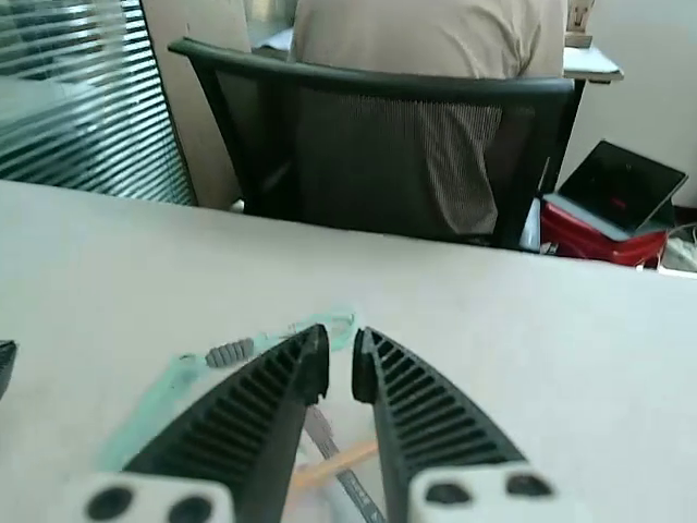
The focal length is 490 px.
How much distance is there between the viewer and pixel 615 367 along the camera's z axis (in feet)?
1.376

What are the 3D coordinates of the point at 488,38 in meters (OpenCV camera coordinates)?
(0.156, -0.269, 0.595)

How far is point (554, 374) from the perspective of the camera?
408 mm

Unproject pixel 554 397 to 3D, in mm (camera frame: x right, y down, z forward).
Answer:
(154, 107, 389)

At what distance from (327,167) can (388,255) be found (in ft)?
0.652

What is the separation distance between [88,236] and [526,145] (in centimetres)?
51.0

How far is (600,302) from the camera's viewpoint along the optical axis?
49.1cm

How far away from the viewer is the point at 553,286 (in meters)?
0.511

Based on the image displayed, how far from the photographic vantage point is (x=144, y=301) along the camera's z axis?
18.14 inches

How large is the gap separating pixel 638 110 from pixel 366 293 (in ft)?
6.197

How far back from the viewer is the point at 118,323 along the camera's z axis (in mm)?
435

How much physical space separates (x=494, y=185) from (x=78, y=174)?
95.9 cm

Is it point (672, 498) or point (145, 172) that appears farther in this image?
point (145, 172)

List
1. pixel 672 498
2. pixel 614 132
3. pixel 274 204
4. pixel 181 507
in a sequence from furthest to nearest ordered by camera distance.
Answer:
pixel 614 132 → pixel 274 204 → pixel 672 498 → pixel 181 507

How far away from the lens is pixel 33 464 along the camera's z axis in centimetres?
32.0

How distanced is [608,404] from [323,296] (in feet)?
0.849

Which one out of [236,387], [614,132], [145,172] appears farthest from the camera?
[614,132]

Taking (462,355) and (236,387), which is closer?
(236,387)

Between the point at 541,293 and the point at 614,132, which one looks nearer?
the point at 541,293

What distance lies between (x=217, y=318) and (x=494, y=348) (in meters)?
0.249

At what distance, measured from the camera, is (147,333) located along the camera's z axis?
0.426m

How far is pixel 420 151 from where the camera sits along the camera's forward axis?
2.002 ft

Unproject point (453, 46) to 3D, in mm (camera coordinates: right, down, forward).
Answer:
(114, -260, 595)
